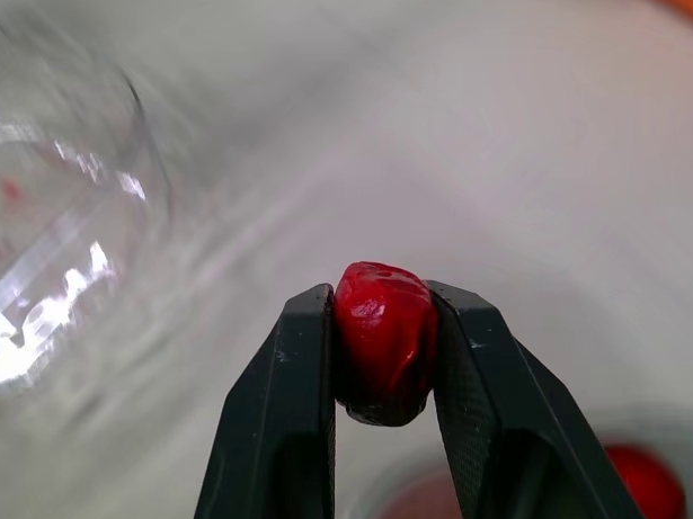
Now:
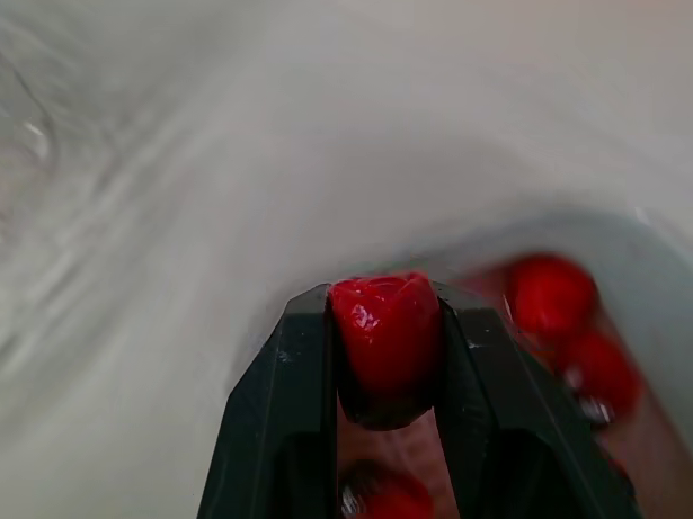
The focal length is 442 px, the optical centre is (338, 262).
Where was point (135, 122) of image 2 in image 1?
[241, 198]
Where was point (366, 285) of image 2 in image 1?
on the gripper
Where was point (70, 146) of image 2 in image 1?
[177, 212]
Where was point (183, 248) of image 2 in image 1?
hidden
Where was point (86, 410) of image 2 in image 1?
[155, 487]
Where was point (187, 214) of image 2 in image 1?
[278, 302]
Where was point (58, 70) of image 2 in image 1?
[177, 134]
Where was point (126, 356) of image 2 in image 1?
[201, 438]
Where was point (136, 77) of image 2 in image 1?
[248, 153]
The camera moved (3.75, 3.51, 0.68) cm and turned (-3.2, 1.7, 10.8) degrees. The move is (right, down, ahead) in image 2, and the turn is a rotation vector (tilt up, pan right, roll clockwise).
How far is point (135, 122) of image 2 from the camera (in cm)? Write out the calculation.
Same point in image 1: (241, 198)
Lens distortion: small
Without the rotation = (241, 198) rotated by (3.2, -1.7, -10.8) degrees = (214, 193)
Shift in x = 214 − 135 = 79 px
Pixels from centre = 214 − 338 = -124 px
Depth = (focal length × move right − pixels from centre × move ahead) ÷ shift = (442 × 3.75 − (-124) × 0.68) ÷ 79 = (1657.5 − (-84.32)) ÷ 79 = 1741.82 ÷ 79 = 22.0 cm
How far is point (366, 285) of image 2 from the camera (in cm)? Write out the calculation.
Same point in image 1: it moves with the camera, so can't triangulate
Depth ≈ 7.6 cm
